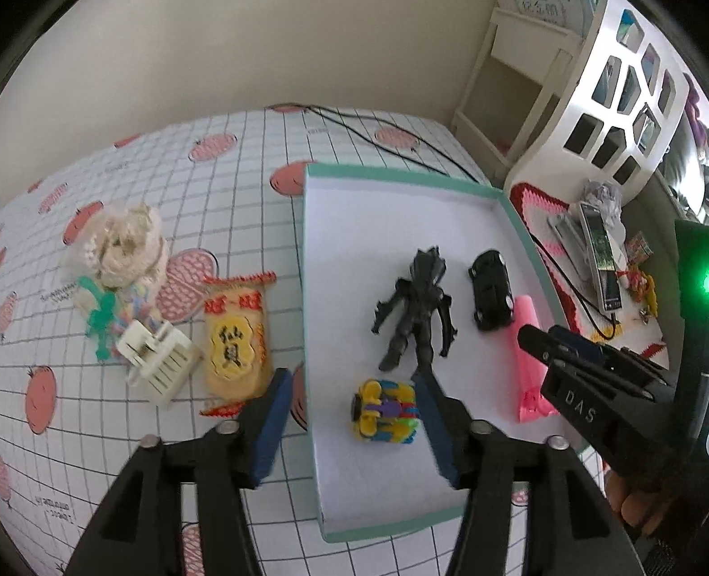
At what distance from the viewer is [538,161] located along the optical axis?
0.278 m

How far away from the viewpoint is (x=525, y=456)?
5.8 cm

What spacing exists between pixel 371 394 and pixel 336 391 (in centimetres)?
3.5

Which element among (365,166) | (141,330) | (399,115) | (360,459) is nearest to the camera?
(141,330)

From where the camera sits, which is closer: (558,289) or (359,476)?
(359,476)

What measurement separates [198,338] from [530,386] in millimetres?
255

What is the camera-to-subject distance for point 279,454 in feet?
0.477

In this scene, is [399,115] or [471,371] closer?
[471,371]

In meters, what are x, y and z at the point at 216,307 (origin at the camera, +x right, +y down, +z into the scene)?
(-0.090, 0.011, 0.164)

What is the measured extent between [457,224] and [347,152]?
16.2 centimetres

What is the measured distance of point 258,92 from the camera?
0.394 m

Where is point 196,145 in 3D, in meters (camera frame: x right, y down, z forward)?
(-0.213, -0.198, 0.295)

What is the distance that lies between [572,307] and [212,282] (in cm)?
36.9

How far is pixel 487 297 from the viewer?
20.8 centimetres

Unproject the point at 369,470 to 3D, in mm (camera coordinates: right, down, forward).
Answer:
(10, 115, 147)

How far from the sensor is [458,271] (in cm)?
24.0

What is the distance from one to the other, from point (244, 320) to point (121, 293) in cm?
11.1

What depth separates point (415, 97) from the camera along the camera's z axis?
1.493 feet

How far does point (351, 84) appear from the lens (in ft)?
1.376

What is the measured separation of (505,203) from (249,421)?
12.92 inches

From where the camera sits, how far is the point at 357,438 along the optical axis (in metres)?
0.156

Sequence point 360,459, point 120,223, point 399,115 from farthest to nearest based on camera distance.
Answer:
point 399,115 → point 120,223 → point 360,459

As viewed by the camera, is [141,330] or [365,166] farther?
[365,166]
